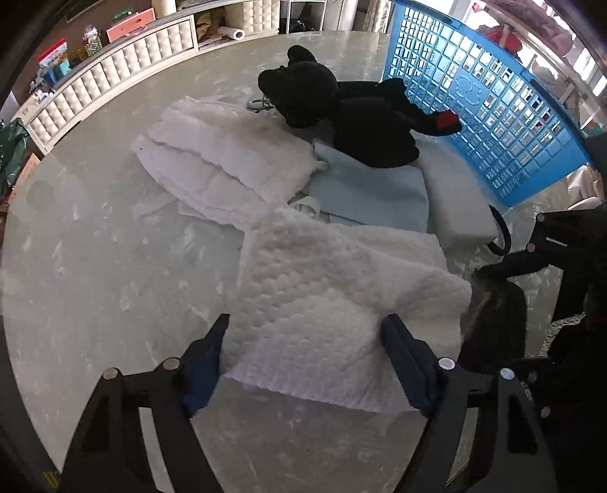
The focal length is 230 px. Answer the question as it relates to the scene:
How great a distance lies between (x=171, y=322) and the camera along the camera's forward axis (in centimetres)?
10.2

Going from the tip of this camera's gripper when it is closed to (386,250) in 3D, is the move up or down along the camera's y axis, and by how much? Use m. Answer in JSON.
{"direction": "up", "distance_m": 0.037}

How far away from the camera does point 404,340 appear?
8.3cm

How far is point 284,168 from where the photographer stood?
0.394ft

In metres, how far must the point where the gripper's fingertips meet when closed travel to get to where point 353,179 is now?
0.09

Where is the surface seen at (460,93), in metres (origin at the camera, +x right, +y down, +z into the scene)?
(0.146, -0.151, 0.143)

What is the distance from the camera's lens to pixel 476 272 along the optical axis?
0.426ft

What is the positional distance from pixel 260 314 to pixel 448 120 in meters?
0.18

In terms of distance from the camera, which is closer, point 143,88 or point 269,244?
point 269,244

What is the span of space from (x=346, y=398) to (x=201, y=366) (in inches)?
2.60

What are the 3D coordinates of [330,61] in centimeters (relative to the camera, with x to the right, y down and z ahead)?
(3.0, -23.9, 21.4)

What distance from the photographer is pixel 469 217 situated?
0.471 feet

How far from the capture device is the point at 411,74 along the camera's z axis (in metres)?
0.17

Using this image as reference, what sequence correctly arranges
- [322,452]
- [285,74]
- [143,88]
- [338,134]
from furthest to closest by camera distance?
1. [143,88]
2. [338,134]
3. [285,74]
4. [322,452]

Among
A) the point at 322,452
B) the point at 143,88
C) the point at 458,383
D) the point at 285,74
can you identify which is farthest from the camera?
the point at 143,88

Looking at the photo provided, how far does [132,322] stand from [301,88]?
0.17 meters

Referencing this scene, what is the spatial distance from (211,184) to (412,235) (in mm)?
119

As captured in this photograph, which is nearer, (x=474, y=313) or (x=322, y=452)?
(x=322, y=452)

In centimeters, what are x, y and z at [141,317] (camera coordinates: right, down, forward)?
(-9.0, 3.5, 10.1)

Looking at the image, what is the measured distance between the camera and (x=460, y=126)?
128mm

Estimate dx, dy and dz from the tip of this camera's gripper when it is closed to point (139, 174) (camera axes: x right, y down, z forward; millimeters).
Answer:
(-122, -94, 1)

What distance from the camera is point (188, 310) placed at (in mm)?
106

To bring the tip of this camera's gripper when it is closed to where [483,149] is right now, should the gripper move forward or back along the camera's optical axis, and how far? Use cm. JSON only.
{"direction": "forward", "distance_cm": 2.8}

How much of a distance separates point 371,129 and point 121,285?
0.593ft

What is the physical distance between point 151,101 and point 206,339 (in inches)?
9.78

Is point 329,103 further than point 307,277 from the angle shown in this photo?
Yes

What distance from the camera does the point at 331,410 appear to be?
0.10 m
